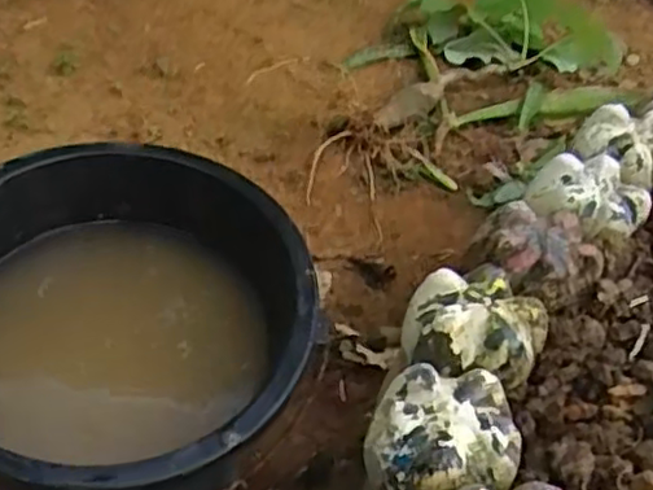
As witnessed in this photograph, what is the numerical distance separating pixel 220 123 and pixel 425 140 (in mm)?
254

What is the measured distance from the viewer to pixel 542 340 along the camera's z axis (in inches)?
22.50

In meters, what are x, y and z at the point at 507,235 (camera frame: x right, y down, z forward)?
(0.131, -0.007, 0.614)

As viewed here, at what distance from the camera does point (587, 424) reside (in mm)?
538

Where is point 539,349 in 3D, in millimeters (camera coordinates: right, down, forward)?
(144, 71, 571)

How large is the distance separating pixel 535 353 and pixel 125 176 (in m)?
0.321

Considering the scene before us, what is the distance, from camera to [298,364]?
492 mm

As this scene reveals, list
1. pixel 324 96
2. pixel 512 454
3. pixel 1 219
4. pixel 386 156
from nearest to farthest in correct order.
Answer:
pixel 512 454
pixel 1 219
pixel 386 156
pixel 324 96

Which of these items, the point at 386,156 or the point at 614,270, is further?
the point at 386,156

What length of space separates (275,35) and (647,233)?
0.676m

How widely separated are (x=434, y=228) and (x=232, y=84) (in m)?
0.357

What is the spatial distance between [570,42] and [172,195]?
791 mm

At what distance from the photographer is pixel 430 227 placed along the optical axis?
918 millimetres

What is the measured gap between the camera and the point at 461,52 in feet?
4.023

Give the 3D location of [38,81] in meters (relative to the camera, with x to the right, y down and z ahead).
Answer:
(-0.368, -0.209, 1.022)

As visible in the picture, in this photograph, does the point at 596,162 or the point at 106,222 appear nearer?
the point at 106,222

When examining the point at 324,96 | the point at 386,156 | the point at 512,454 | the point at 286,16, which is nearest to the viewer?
the point at 512,454

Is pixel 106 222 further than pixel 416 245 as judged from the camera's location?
No

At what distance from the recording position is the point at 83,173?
0.601 m

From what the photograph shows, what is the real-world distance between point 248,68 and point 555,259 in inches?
24.25

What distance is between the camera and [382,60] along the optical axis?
1173mm

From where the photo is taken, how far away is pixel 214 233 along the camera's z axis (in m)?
0.613

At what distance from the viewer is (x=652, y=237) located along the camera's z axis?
2.259ft
